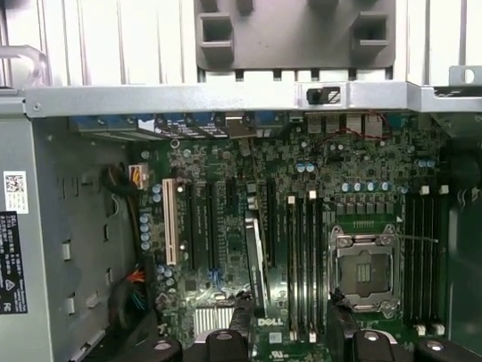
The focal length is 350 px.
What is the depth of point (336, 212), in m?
0.364
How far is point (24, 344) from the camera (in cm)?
21.9
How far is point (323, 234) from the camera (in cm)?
36.6
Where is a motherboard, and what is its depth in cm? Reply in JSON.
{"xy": [313, 209], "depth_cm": 36.1}
